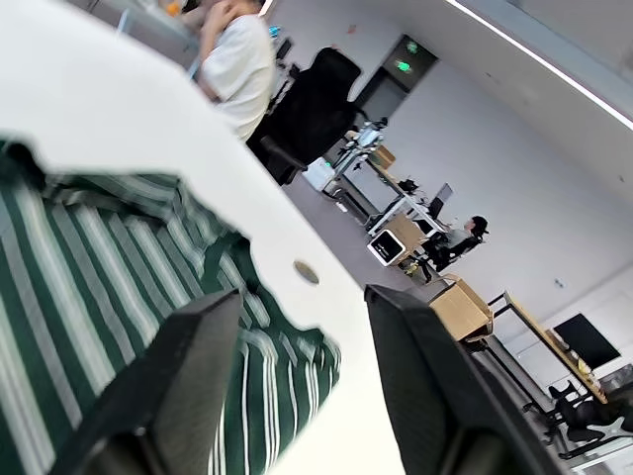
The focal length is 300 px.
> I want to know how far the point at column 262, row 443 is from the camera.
20.4 centimeters or so.
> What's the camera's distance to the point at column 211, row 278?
It's roughly 29.9 centimeters from the lens.
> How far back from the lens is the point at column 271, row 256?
Maybe 42.2 centimeters.
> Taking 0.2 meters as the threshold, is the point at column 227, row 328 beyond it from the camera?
nope
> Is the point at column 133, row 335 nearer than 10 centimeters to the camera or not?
nope
